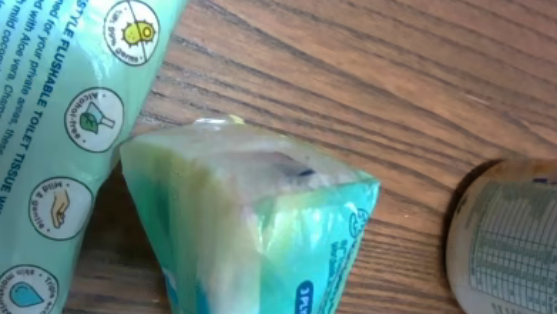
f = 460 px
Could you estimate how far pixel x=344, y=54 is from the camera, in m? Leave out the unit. 0.148
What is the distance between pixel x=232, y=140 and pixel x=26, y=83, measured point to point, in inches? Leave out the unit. 1.6
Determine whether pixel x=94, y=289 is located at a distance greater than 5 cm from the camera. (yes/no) yes
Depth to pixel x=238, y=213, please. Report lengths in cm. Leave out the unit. 6.3
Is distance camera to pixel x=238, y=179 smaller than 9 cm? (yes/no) yes
